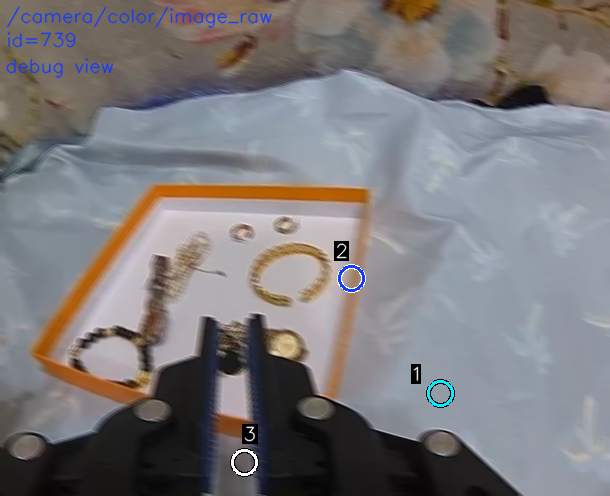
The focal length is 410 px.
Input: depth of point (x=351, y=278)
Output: 29.8 centimeters
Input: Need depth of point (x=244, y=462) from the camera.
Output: 20.6 centimeters
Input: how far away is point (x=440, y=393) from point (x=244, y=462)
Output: 12.1 centimeters
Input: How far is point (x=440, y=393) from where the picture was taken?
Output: 22.6 centimeters
